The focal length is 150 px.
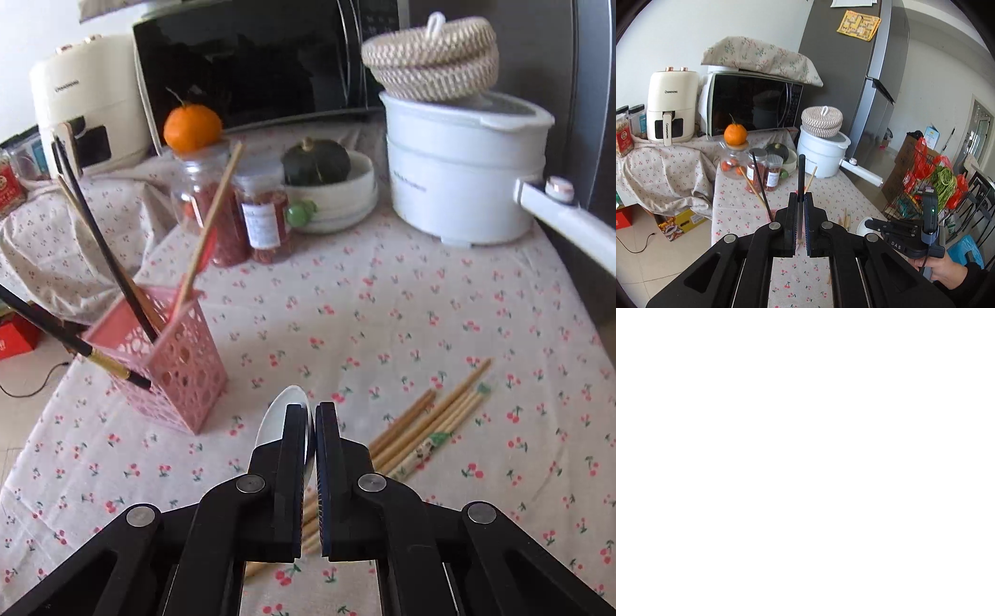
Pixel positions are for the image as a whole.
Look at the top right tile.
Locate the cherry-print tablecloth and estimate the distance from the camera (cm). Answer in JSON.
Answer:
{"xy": [739, 209], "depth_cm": 39.8}

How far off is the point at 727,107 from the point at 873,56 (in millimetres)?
751

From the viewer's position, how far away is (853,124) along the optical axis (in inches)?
29.33

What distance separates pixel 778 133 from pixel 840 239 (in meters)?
0.780

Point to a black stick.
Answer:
(761, 186)

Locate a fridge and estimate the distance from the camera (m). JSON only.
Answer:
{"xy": [853, 70], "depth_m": 0.656}

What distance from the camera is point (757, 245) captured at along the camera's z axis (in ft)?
0.205

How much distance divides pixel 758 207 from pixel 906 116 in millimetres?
3118

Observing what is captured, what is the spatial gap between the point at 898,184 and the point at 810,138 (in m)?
0.978

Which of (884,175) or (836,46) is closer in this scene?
(836,46)

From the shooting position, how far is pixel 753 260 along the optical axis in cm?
5.2

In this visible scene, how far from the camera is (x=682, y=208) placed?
46.4 cm

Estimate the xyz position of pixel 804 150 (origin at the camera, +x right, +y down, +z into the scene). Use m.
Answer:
(0.017, -0.039, 0.615)

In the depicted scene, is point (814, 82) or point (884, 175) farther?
point (884, 175)

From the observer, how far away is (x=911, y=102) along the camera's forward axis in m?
2.128

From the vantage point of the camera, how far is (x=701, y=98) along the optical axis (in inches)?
18.02

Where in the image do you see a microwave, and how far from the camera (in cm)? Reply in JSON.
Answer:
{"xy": [755, 104], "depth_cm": 57.3}

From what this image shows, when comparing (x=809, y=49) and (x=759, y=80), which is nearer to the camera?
(x=759, y=80)

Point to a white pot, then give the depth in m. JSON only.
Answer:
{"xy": [820, 155], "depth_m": 0.588}

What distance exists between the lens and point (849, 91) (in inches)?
27.79

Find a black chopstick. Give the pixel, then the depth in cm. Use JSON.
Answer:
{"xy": [801, 172], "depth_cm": 14.0}

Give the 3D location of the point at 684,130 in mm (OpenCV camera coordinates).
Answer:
(-464, -118, 431)

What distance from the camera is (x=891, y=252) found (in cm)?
5.0
